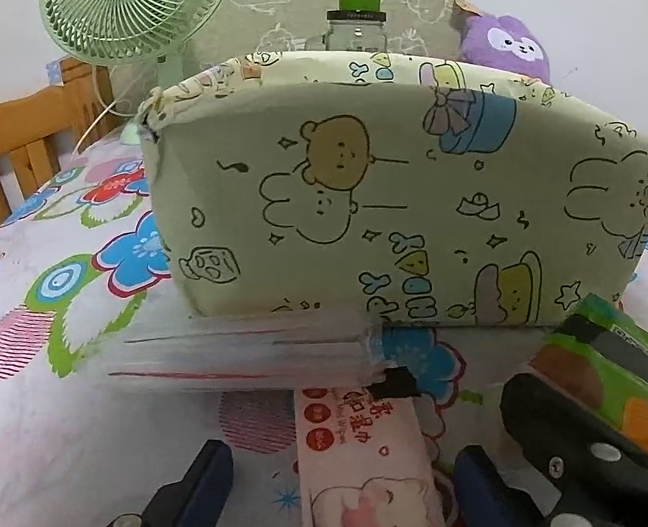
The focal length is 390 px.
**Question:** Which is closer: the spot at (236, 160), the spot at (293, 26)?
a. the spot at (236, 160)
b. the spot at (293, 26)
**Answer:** a

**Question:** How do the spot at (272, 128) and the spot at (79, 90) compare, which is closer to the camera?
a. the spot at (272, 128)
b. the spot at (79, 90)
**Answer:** a

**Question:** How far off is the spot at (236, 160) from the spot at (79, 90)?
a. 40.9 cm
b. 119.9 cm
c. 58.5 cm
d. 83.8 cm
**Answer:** c

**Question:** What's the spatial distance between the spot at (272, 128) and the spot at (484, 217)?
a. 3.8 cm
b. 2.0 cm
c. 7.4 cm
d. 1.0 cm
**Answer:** c

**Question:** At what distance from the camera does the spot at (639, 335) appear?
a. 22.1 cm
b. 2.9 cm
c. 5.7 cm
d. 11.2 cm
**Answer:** d

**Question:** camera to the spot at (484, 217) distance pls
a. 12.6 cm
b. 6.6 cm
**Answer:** a

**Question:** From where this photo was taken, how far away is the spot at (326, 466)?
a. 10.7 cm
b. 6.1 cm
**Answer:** a

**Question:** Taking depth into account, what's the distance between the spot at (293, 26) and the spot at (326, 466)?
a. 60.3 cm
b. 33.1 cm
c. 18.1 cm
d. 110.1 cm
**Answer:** a

